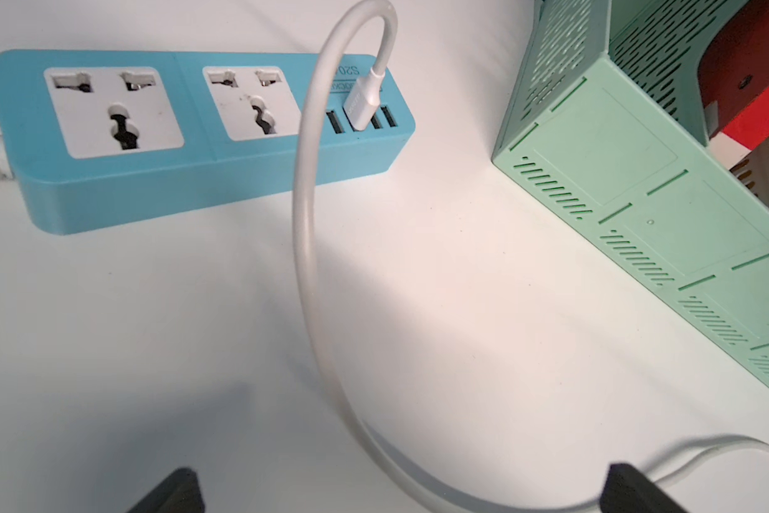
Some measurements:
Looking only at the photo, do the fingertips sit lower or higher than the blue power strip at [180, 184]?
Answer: lower
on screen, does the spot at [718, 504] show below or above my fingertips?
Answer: below
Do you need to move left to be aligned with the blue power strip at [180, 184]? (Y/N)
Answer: Y
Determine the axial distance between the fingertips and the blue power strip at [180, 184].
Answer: 3 in
